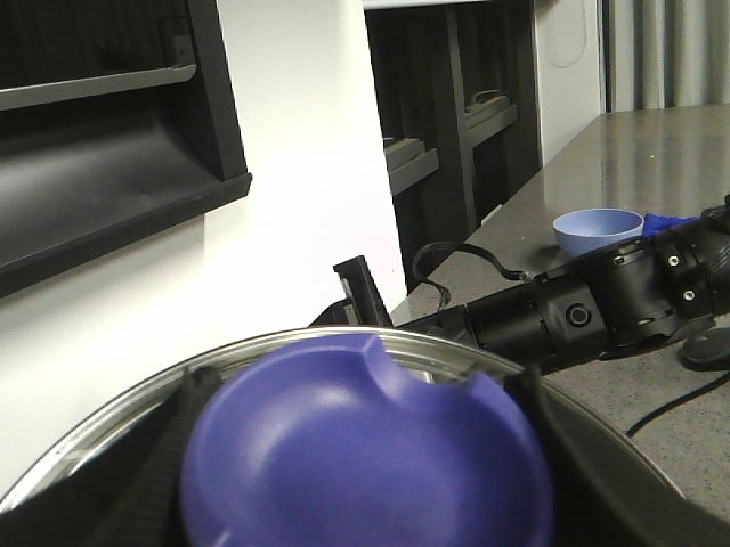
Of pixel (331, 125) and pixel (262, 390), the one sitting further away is pixel (331, 125).
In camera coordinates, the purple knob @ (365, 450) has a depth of 8.8 cm.
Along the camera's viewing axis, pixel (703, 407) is 62.3 cm out.
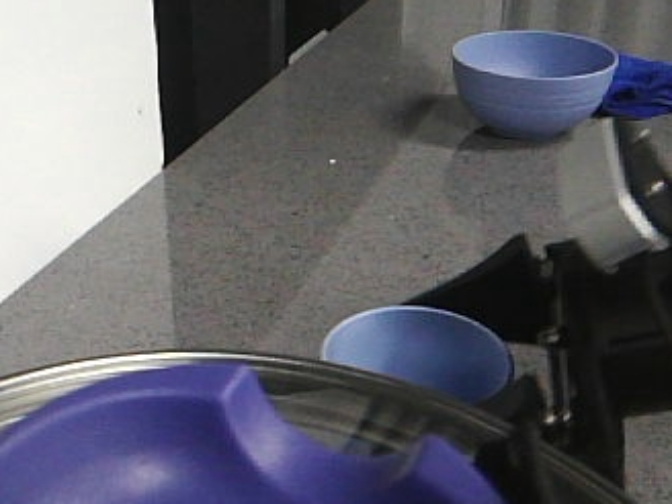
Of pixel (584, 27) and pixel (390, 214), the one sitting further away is pixel (584, 27).
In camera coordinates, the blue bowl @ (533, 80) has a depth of 89.4 cm.
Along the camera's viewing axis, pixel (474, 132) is 97.5 cm out.
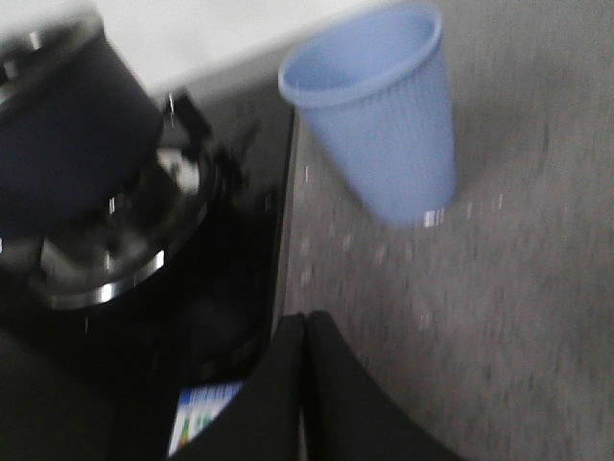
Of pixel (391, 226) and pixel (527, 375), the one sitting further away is pixel (391, 226).
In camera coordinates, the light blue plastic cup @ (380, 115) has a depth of 20.7 cm.
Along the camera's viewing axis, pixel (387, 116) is 20.8 cm out.
